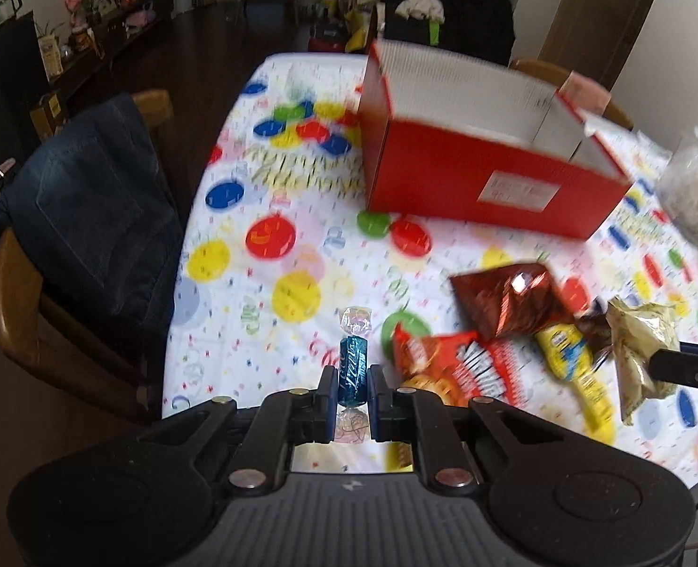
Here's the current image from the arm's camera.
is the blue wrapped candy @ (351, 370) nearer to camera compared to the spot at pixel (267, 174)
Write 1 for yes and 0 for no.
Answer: 1
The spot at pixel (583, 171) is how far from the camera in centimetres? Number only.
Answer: 26.9
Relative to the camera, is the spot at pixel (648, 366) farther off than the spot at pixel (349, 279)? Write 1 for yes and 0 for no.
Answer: 0
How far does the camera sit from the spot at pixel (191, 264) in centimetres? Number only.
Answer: 28.0
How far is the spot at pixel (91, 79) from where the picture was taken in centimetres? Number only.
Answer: 190.6
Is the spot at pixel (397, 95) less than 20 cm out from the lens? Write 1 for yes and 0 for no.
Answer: 0
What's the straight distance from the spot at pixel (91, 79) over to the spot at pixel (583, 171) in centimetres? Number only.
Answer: 321.7
